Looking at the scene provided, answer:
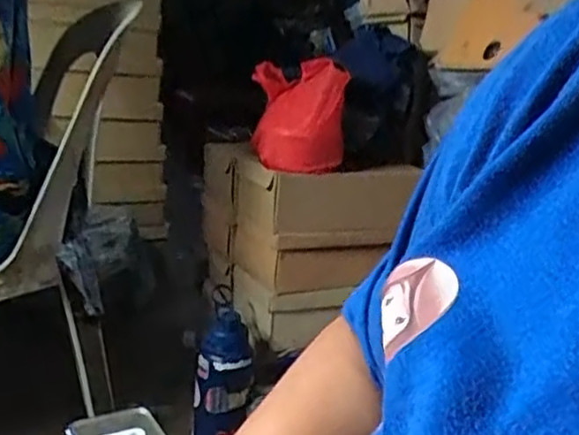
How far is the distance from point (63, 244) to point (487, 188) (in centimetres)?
91.6

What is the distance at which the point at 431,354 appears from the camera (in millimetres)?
197

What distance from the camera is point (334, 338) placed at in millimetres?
366

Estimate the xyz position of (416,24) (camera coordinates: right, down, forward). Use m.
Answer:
(0.239, -0.364, 1.285)

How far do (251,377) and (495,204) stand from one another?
0.948m

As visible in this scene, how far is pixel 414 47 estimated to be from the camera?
1.255m

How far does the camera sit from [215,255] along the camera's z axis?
150.4 centimetres

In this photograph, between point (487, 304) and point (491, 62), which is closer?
point (487, 304)

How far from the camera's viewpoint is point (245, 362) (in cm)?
110.4

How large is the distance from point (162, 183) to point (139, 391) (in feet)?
2.027

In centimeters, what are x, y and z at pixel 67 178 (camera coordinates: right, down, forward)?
(-30.0, -5.3, 93.8)

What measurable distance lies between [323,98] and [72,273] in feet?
1.551

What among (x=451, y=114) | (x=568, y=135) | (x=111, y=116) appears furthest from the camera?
(x=111, y=116)

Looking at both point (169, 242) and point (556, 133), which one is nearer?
point (556, 133)

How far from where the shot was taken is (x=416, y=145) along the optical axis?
4.245ft

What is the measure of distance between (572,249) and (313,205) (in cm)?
96.2

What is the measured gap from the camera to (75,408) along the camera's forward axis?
1.826 metres

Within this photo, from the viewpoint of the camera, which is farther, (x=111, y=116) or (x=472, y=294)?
(x=111, y=116)

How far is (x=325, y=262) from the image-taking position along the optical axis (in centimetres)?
120.1

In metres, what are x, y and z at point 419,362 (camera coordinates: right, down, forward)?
(0.038, 0.042, 0.197)

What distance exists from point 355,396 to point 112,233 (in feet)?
4.765

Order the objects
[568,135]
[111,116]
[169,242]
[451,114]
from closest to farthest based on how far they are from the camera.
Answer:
1. [568,135]
2. [451,114]
3. [111,116]
4. [169,242]

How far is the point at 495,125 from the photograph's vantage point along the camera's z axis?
231 millimetres
